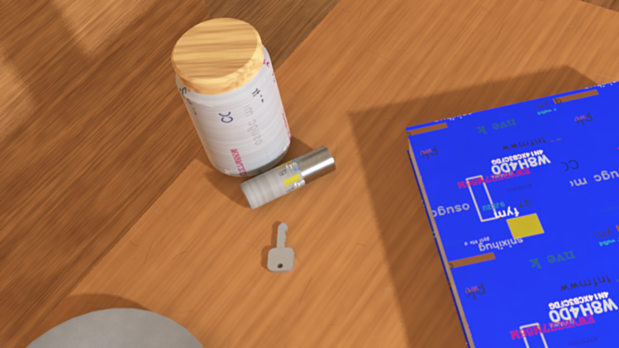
### Quick check: how far is the point at (516, 128) from the jar at (231, 96)?
(A) 0.093 m (B) 0.202 m
(B)

### How far does the key at (281, 253) sit from the battery at (288, 177)?
(A) 0.088 m (B) 0.037 m (C) 0.057 m (D) 0.024 m
(C)

### Estimate depth: the point at (606, 219).
(A) 0.312 m (B) 0.455 m (C) 0.214 m
(B)

### Camera-to-key at (281, 253) range?
(A) 2.287 m (B) 1.075 m (C) 4.867 m (D) 0.505 m
(D)

### How far away from the viewer does the jar at (231, 96) sit?
(A) 0.478 m (B) 0.896 m
(A)

### What's the distance to the point at (284, 225) from the camera position?
(A) 0.849 m (B) 0.519 m
(B)

